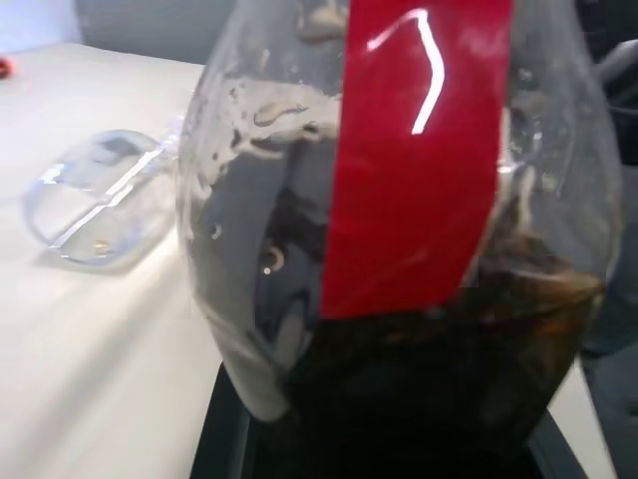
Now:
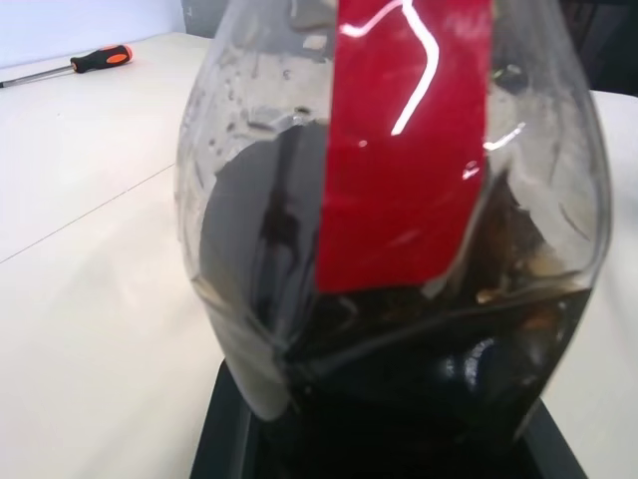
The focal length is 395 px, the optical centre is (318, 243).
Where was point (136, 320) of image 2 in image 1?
out of view
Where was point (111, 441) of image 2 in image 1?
out of view
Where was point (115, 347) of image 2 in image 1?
out of view
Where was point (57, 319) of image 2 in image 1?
out of view
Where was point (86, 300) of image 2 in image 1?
out of view
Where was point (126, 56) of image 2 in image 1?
[4, 69]
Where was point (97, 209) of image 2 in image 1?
out of view
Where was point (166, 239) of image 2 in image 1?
[21, 260]
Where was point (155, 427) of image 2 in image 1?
out of view
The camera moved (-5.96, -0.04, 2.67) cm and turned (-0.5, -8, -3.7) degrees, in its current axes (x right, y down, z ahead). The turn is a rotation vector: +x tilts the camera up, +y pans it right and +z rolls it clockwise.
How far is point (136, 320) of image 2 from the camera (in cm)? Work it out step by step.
Match in image 1: out of view, so can't triangulate
Estimated depth ≈ 19.5 cm
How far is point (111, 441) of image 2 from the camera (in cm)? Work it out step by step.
Match in image 1: out of view, so can't triangulate
Estimated depth ≈ 14.8 cm
